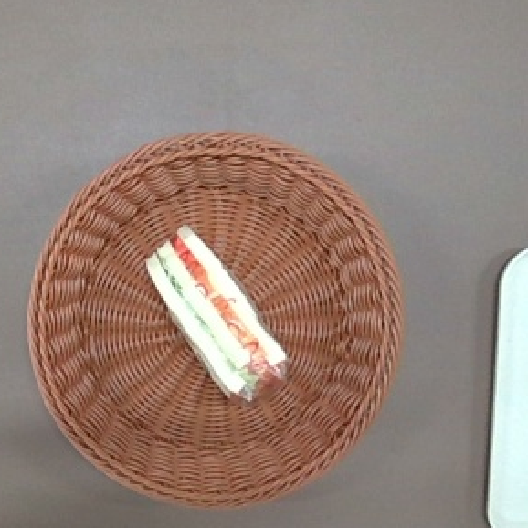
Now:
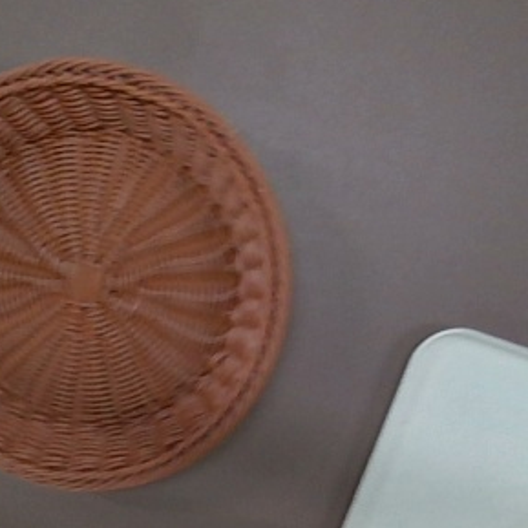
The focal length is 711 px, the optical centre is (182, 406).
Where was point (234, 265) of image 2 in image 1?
[331, 263]
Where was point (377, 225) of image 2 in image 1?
[433, 187]
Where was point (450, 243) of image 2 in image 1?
[498, 180]
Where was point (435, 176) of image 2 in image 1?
[467, 130]
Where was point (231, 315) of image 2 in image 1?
[341, 305]
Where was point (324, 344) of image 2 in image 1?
[423, 301]
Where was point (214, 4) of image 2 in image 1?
[238, 56]
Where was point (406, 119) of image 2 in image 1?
[428, 93]
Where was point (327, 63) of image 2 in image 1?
[348, 70]
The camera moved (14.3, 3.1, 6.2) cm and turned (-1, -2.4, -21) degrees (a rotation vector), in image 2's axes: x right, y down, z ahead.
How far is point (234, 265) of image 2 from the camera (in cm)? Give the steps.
Same point in image 1: (331, 263)
Lens distortion: small
Without the rotation = (331, 263) rotated by (1, 2.4, 21) degrees = (407, 318)
Parallax in x = 407 - 234 = 173 px
Pixels from centre = 407 - 182 = 225 px
Depth = (focal length * move right - pixels from centre * move ahead) / parallax = (711 * 14.3 - 225 * 6.2) / 173 = (10167.3 - 1395) / 173 = 8772.3 / 173 = 50.7 cm
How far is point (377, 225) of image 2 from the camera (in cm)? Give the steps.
Same point in image 1: (433, 187)
Lens distortion: small
Without the rotation = (433, 187) rotated by (1, 2.4, 21) degrees = (534, 282)
Parallax in x = 534 - 377 = 157 px
Pixels from centre = 534 - 182 = 352 px
Depth = (focal length * move right - pixels from centre * move ahead) / parallax = (711 * 14.3 - 352 * 6.2) / 157 = (10167.3 - 2182.4) / 157 = 7984.9 / 157 = 50.9 cm
